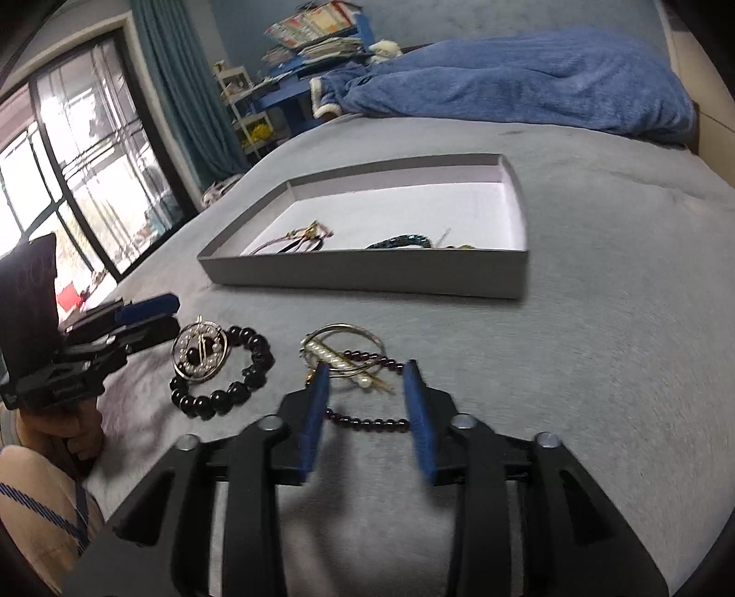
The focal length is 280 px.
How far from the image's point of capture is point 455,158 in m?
0.275

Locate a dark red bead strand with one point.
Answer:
[370,424]

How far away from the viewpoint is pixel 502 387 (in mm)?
122

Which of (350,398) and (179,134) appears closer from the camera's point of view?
(350,398)

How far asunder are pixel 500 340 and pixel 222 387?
0.580ft

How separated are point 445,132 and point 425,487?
2.116 feet

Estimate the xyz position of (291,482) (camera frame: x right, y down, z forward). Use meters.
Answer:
(-0.020, 0.049, 0.064)

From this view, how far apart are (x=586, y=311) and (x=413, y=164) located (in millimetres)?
246

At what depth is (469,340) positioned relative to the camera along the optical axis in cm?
14.9

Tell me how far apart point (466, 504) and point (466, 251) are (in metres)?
0.128

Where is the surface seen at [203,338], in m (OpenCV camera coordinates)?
(-0.125, 0.028, 0.194)

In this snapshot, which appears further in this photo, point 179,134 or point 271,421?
point 179,134

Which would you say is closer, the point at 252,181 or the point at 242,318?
the point at 242,318

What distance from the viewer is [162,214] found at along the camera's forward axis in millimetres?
1740

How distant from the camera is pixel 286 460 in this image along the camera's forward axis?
0.065 metres

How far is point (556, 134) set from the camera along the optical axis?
0.427 m

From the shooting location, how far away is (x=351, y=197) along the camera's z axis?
33.7 centimetres

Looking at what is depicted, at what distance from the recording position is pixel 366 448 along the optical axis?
119mm
